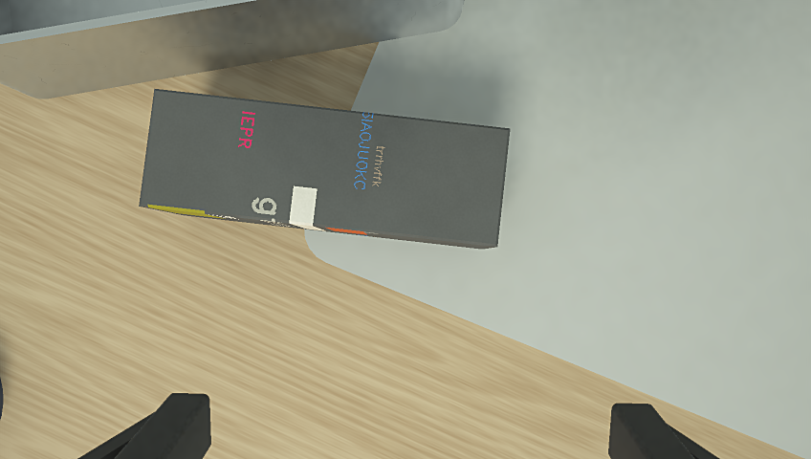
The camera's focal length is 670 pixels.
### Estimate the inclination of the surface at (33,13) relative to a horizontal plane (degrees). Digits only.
0

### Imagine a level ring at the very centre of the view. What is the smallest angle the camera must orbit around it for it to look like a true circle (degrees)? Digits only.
3

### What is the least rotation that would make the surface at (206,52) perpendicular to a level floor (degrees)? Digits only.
0

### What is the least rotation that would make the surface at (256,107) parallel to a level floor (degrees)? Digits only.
1

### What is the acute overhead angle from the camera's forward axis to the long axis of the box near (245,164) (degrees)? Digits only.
82

